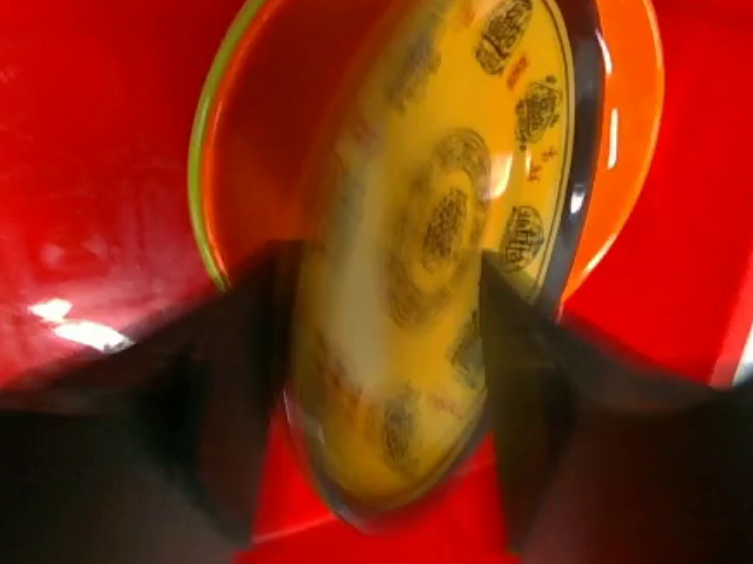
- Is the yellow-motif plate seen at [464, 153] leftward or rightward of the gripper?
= right
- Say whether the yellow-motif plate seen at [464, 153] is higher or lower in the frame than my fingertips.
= Higher.
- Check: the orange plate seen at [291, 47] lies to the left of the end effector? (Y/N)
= Y.
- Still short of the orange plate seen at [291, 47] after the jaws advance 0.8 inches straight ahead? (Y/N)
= Y.
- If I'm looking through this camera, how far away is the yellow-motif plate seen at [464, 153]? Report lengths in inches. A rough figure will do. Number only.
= 5
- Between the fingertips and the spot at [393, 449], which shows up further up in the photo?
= The fingertips.
